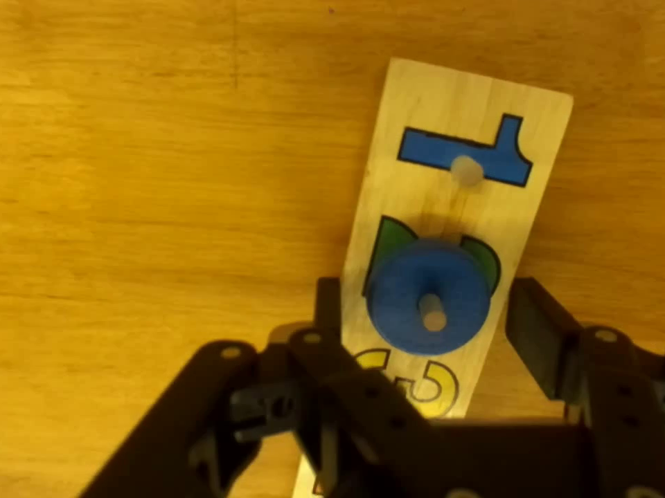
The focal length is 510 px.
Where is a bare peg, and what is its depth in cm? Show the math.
Location: (466, 171)
Opposite edges: (454, 159), (478, 183)
Size in pixels = √((478 − 454)² + (183 − 159)²) = 34 px
True size ≈ 1.0 cm
Distance = focal length × true size ÷ size in pixels = 510 × 1.0 ÷ 34 = 15.0 cm
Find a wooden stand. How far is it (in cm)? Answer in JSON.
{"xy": [479, 89], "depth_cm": 14.4}
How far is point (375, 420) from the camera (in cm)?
8.7
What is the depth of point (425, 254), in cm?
14.6
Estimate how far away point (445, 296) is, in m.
0.149
